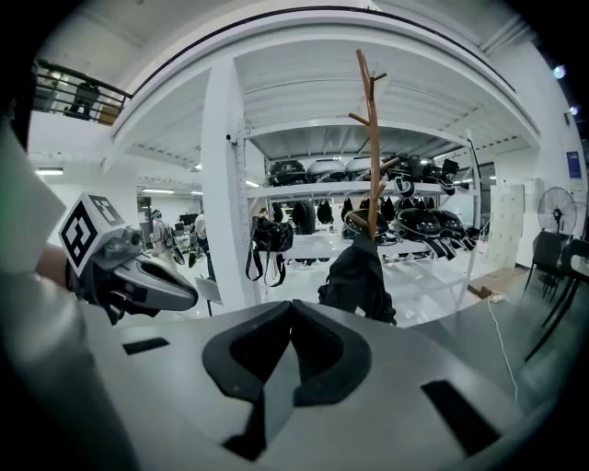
**How far apart, point to point, are the spot at pixel (323,141) and the backpack seen at (358,283)?**
about 111.2 cm

